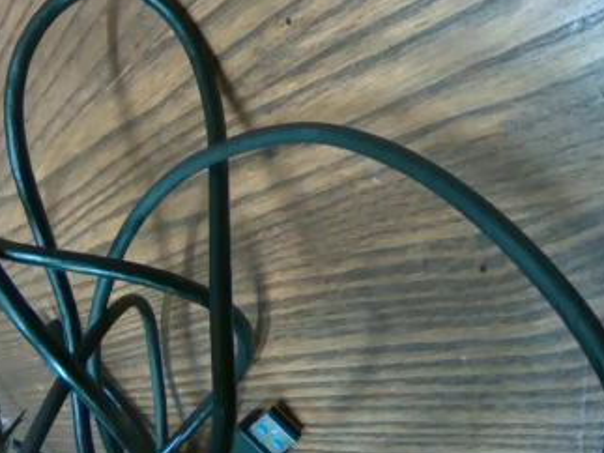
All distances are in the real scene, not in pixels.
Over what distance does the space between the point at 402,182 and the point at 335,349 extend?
0.171 feet

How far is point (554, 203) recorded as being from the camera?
107mm

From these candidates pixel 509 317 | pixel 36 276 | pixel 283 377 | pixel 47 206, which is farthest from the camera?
pixel 36 276

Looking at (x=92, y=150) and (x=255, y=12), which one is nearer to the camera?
(x=255, y=12)

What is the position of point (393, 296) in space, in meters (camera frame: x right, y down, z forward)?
(0.021, 0.016, 0.138)

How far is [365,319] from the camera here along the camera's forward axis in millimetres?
146

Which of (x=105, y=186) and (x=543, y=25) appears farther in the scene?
(x=105, y=186)

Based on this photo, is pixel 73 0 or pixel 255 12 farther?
pixel 73 0

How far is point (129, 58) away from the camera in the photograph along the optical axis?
6.61 inches

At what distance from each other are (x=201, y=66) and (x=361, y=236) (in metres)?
0.057

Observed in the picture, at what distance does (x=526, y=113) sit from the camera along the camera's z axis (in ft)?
0.343

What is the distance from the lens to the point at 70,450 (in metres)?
0.301

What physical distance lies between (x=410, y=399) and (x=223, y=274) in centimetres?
5.4

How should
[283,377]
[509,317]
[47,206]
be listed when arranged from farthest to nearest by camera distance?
1. [47,206]
2. [283,377]
3. [509,317]

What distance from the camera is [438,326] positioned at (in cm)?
13.3

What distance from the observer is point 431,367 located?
0.453ft

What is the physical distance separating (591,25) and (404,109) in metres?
0.037

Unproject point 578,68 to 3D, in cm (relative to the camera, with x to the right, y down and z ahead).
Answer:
(4.5, -2.6, 9.7)

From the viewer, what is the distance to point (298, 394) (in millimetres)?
172

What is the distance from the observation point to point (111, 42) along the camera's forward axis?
171mm

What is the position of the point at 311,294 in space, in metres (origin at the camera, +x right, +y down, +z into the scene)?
(0.002, 0.017, 0.155)

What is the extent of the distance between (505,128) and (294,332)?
0.082 metres

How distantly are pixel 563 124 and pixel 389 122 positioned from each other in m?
0.034
